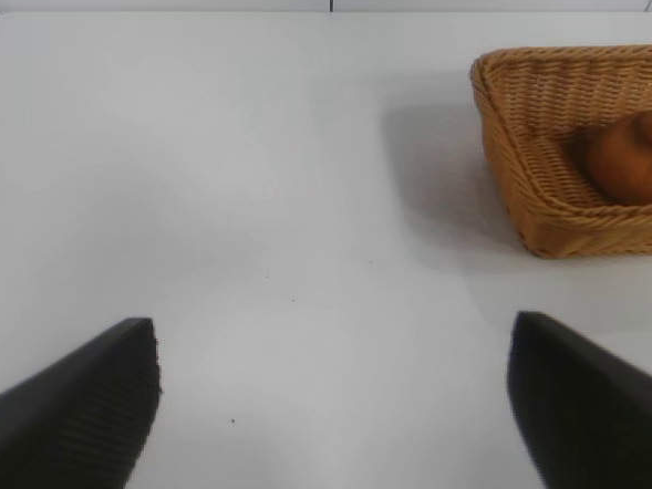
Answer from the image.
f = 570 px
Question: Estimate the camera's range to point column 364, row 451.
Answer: Close to 358 mm.

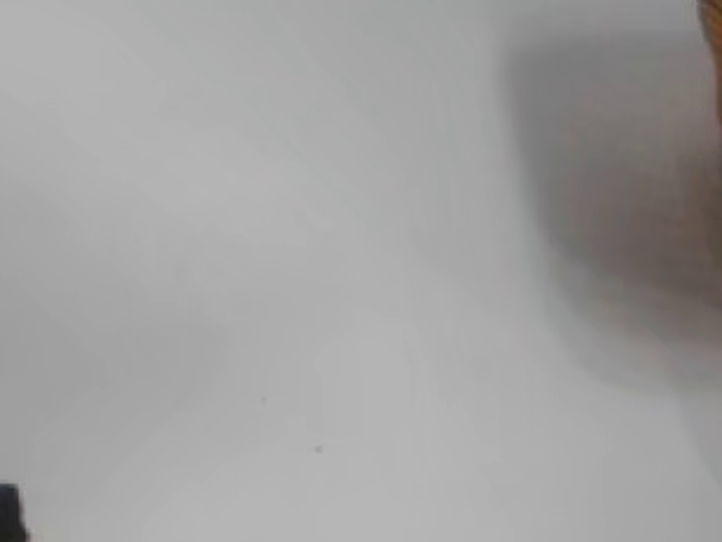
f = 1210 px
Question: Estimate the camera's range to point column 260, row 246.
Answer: Close to 490 mm.

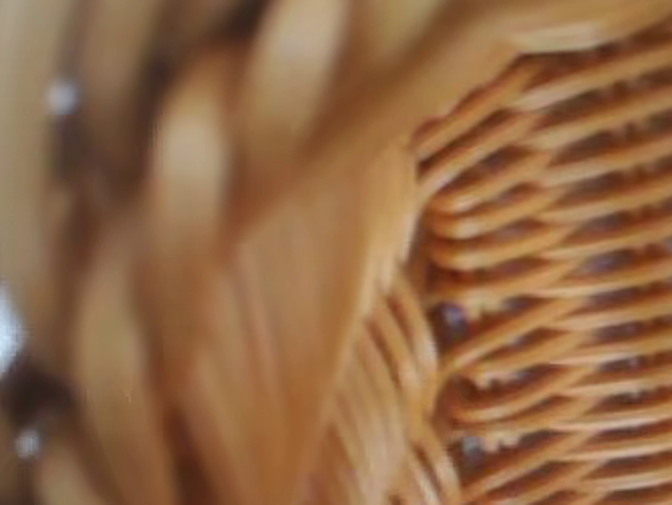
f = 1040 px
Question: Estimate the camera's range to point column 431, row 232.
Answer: Close to 131 mm.

